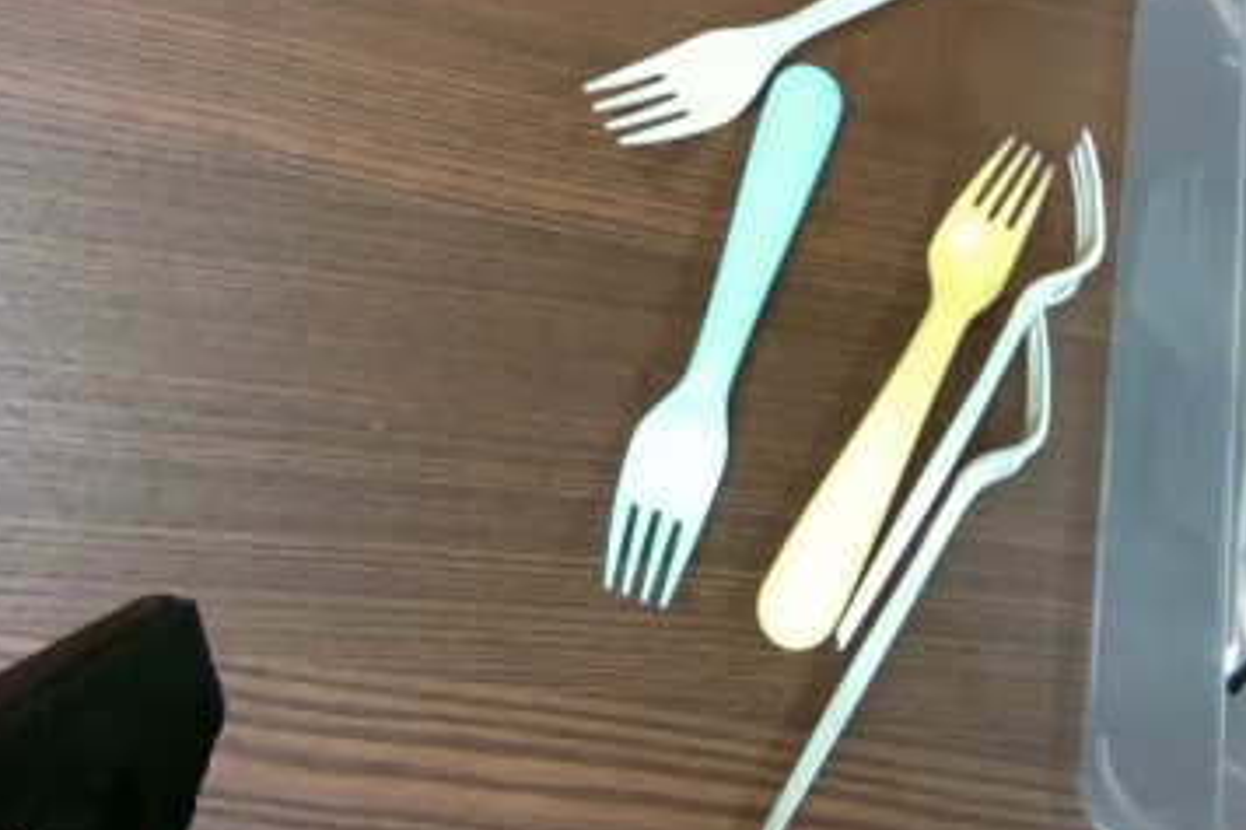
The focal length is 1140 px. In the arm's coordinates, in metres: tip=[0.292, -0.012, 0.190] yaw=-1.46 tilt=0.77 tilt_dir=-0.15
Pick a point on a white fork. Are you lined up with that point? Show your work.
White fork: at (680, 89)
Going straight down, the gripper lands at: (549, 600)
Gap right in the image ≈ 0.028 m
Gap up in the image ≈ 0.141 m
Image right, in the arm's axes = (cos(yaw), sin(yaw)) = (cos(-1.46), sin(-1.46)) = (0.111, -0.994)
Image up, in the arm's axes = (-sin(yaw), cos(yaw)) = (0.994, 0.111)
Move = gap right * image right + gap up * image up = 0.028 * (0.111, -0.994) + 0.141 * (0.994, 0.111) = (0.143, -0.012) m
Goal = tip + move = (0.292, -0.012) + (0.143, -0.012) = (0.435, -0.024) m
Distance to move = sqrt(0.143^2 + (-0.012)^2) = 0.144 m
Lined up (within 0.02 m)? 0.144 >= 0.02, so no
